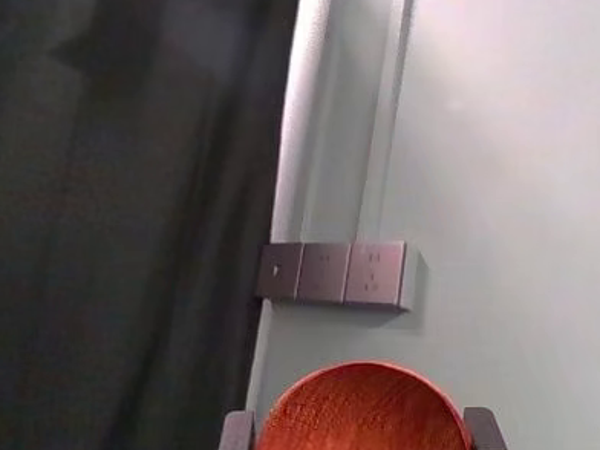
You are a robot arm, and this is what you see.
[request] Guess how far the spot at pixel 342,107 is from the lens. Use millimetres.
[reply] approx. 978 mm
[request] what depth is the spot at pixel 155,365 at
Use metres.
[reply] approx. 0.881 m
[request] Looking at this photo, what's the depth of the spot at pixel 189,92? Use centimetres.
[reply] approx. 94.0 cm
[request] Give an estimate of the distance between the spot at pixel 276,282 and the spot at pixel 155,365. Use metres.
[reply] approx. 0.212 m
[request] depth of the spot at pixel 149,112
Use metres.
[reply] approx. 0.902 m
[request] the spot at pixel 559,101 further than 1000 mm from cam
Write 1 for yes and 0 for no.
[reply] 0
